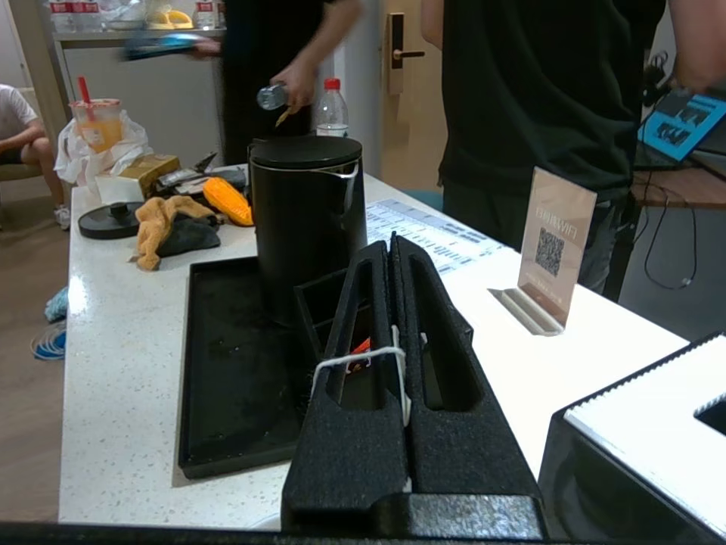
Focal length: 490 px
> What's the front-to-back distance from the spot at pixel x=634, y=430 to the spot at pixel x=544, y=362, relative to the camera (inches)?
My estimate is 11.3 inches.
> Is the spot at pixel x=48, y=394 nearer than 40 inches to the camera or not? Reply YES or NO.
NO
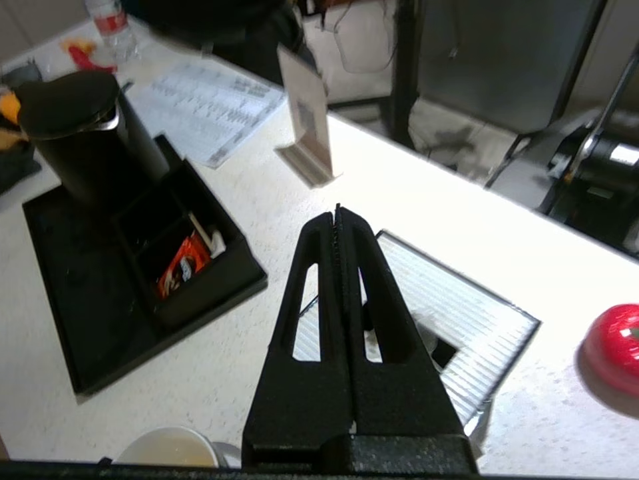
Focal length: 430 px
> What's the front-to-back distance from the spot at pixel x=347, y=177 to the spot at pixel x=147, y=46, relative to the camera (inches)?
My estimate is 13.8 inches.
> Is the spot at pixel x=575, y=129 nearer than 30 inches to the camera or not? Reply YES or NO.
NO
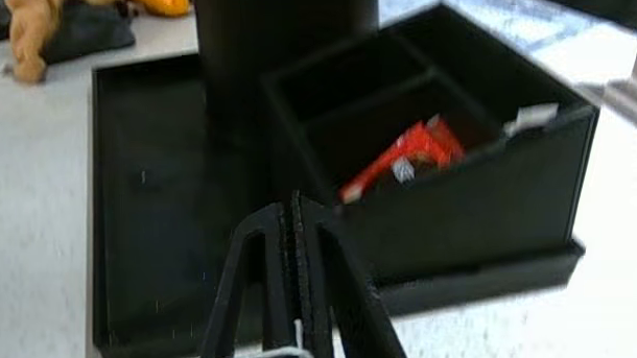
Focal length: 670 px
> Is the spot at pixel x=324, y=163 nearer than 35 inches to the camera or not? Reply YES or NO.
YES
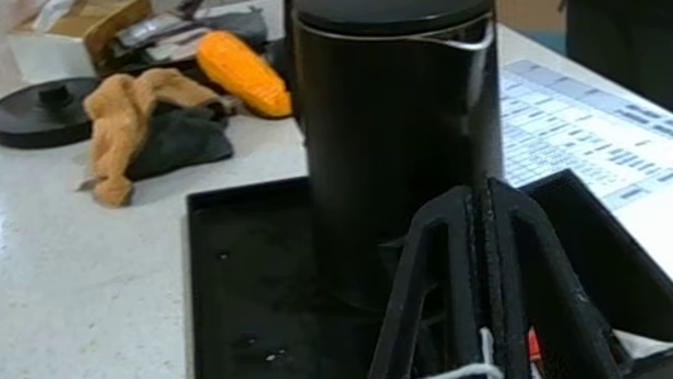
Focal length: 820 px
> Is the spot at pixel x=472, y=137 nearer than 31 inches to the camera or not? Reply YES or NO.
YES
